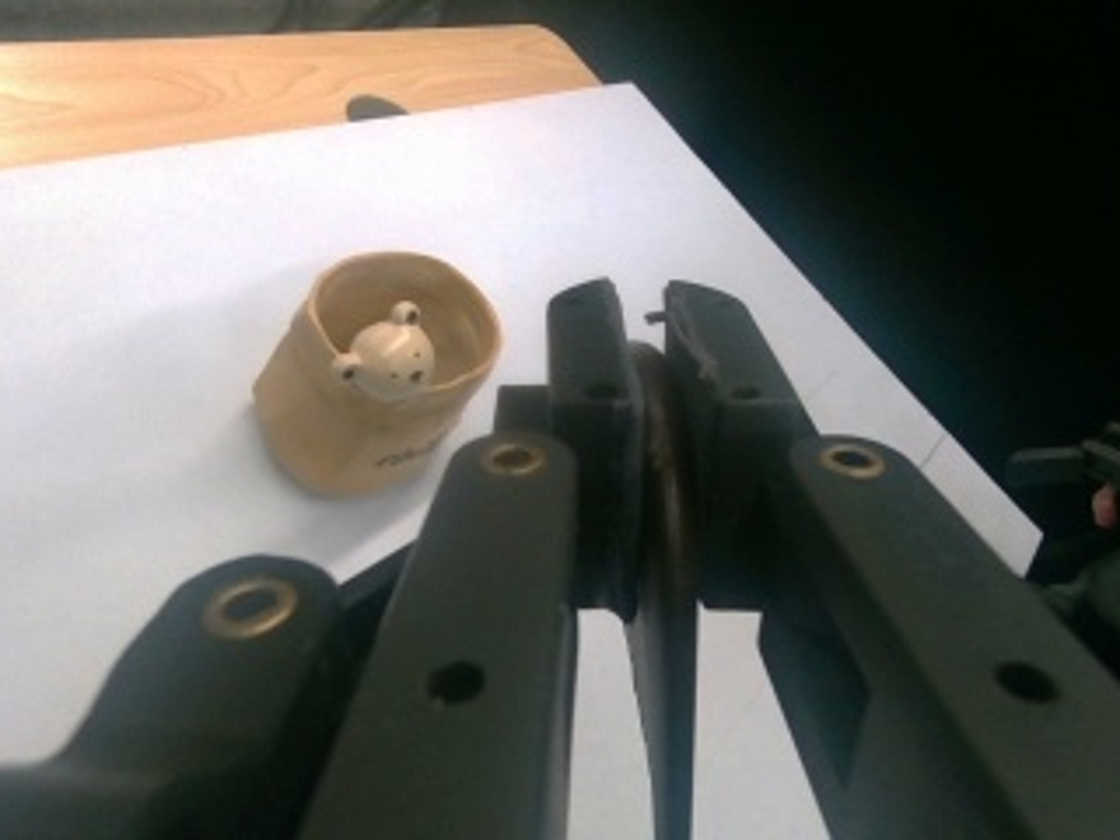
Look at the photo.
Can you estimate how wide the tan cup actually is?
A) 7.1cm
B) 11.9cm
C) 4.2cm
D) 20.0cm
A
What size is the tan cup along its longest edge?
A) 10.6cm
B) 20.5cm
A
